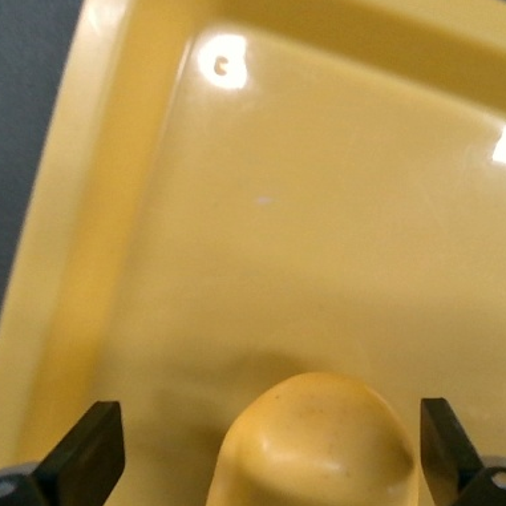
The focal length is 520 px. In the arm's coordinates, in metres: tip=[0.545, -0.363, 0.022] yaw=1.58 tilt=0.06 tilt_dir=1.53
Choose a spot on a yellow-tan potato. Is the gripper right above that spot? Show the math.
Yellow-tan potato: pixel (315, 460)
Spot straight below the gripper: (273, 434)
Offset right in the picture ≈ 0.013 m
Offset up in the picture ≈ -0.005 m
Picture right, in the arm's axes = (cos(yaw), sin(yaw)) = (cos(1.58), sin(1.58)) = (-0.009, 1.000)
Picture up, in the arm's axes = (-sin(yaw), cos(yaw)) = (-1.000, -0.009)
Move = offset right · picture right + offset up · picture up = 0.013 · (-0.009, 1.000) + (-0.005) · (-1.000, -0.009) = (0.005, 0.013) m
Goal = tip + move = (0.545, -0.363) + (0.005, 0.013) = (0.550, -0.350) m
Distance to move = √(0.005² + 0.013²) = 0.014 m
Lined up (within 0.02 m)? 0.014 < 0.02, so yes
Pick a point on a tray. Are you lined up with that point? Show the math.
Tray: pixel (408, 209)
Spot straight below the gripper: (273, 434)
Offset right in the picture ≈ 0.051 m
Offset up in the picture ≈ 0.070 m
Picture right, in the arm's axes = (cos(yaw), sin(yaw)) = (cos(1.58), sin(1.58)) = (-0.009, 1.000)
Picture up, in the arm's axes = (-sin(yaw), cos(yaw)) = (-1.000, -0.009)
Move = offset right · picture right + offset up · picture up = 0.051 · (-0.009, 1.000) + 0.070 · (-1.000, -0.009) = (-0.070, 0.050) m
Goal = tip + move = (0.545, -0.363) + (-0.070, 0.050) = (0.475, -0.313) m
Distance to move = √((-0.070)² + 0.050²) = 0.086 m
Lined up (within 0.02 m)? 0.086 ≥ 0.02, so no
